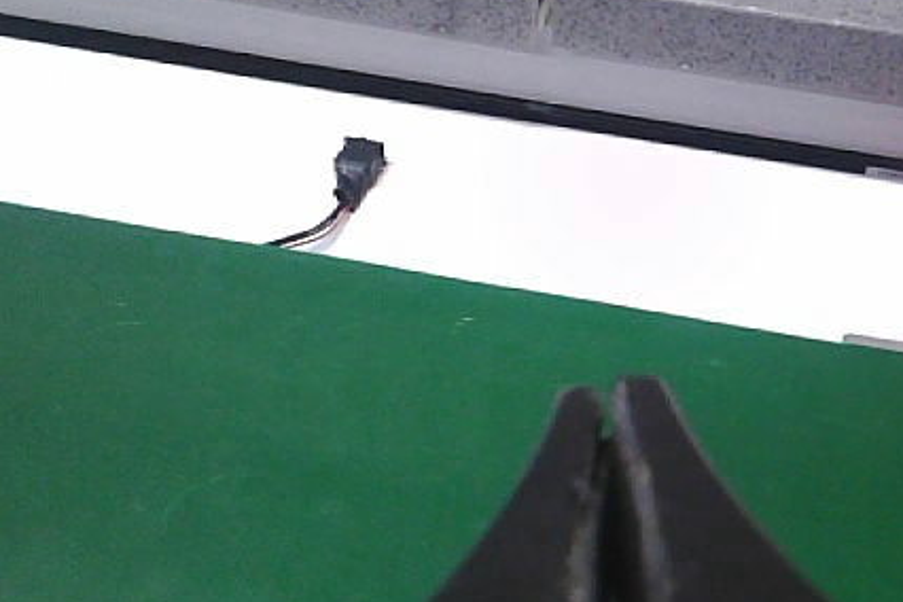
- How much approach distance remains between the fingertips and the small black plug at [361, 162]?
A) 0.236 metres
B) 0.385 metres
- B) 0.385 metres
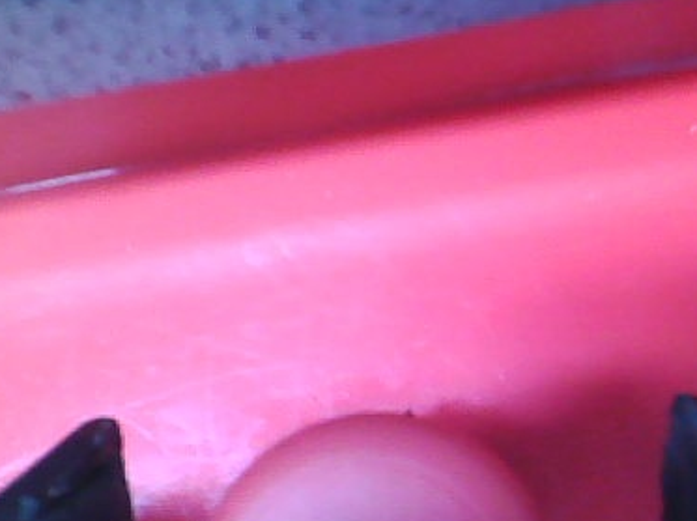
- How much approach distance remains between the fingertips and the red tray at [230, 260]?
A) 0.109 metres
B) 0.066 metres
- B) 0.066 metres
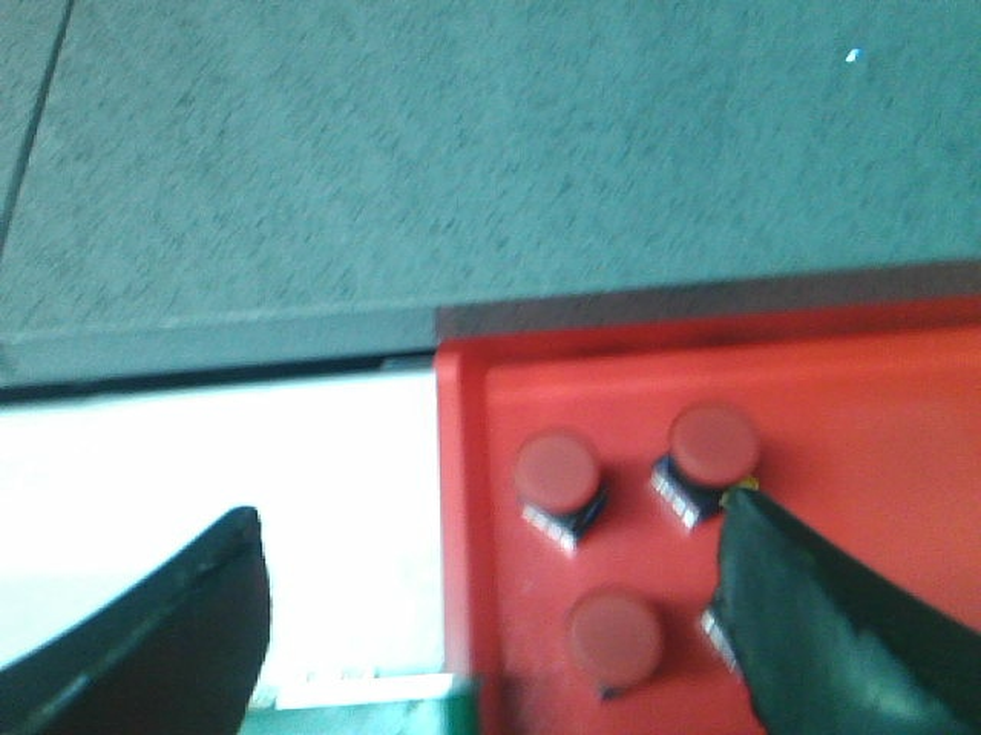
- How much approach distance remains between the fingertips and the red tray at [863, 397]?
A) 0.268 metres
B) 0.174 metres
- A) 0.268 metres
